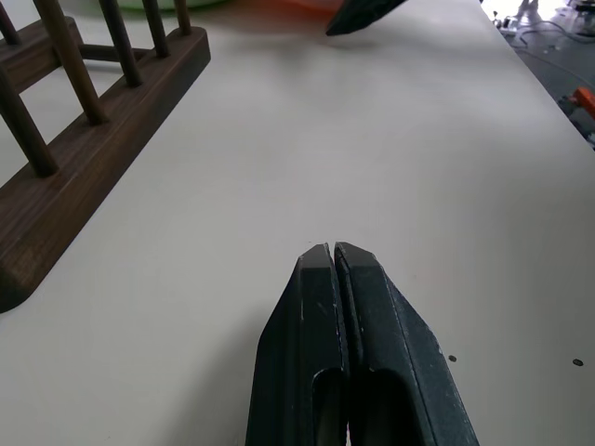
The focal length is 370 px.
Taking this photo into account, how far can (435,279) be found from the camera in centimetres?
13.5

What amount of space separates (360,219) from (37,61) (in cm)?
23.4

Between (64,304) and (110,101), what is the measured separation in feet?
0.366

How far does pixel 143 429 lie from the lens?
3.89 inches

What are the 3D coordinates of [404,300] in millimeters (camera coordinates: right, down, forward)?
(21, 15, 72)

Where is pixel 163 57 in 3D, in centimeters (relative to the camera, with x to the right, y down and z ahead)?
(-8.2, -10.3, 22.4)

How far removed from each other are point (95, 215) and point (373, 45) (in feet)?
0.774

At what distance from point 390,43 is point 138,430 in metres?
0.300

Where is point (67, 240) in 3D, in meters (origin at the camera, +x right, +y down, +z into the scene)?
(-0.090, 0.006, 0.143)

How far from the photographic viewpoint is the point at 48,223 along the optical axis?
13.5 cm

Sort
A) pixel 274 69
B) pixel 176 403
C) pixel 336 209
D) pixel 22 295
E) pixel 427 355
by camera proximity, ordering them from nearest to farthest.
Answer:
pixel 427 355 < pixel 176 403 < pixel 22 295 < pixel 336 209 < pixel 274 69

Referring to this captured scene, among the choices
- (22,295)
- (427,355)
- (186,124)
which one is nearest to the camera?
(427,355)

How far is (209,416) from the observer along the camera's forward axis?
10.1cm

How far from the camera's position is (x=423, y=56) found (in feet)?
0.903

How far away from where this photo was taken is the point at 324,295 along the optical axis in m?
0.072

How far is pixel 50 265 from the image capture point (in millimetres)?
136

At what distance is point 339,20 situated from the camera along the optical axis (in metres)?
0.274

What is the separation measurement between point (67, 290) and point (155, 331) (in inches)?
1.54

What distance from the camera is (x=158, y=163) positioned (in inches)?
7.16

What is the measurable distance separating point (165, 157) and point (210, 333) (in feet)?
0.338

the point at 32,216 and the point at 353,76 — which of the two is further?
the point at 353,76

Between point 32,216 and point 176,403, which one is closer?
point 176,403

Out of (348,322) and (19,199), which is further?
(19,199)
